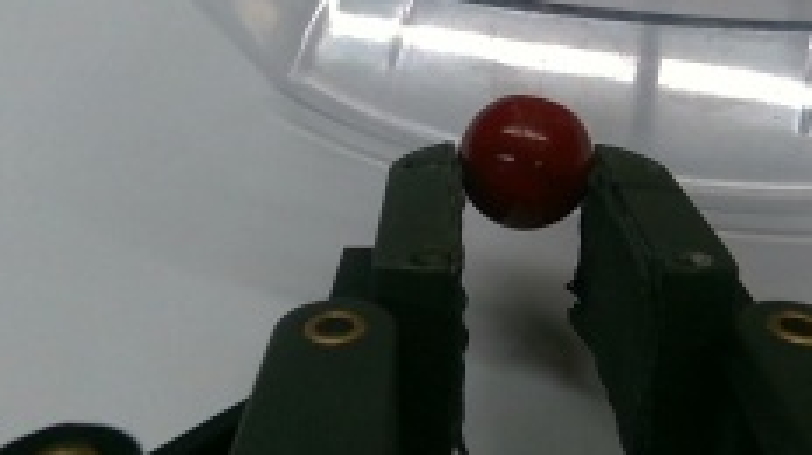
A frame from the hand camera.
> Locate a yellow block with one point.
Can't see any yellow block
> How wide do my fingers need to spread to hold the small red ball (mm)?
About 15 mm
